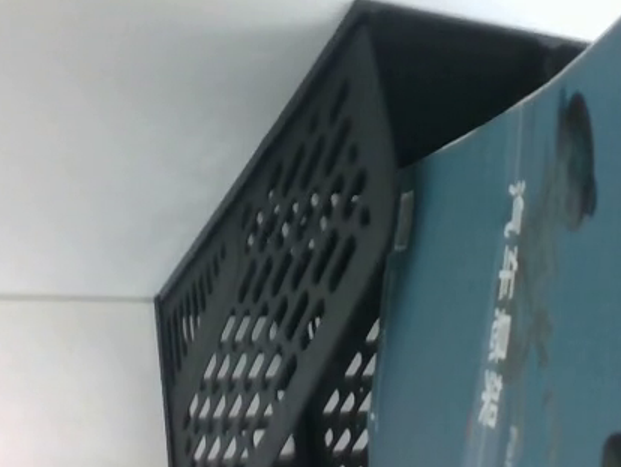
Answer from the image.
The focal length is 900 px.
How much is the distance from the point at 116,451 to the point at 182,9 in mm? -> 302
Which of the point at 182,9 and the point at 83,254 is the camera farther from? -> point at 83,254
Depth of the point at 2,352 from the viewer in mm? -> 532
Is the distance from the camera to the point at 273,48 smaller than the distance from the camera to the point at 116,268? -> yes
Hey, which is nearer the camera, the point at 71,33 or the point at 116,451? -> point at 71,33
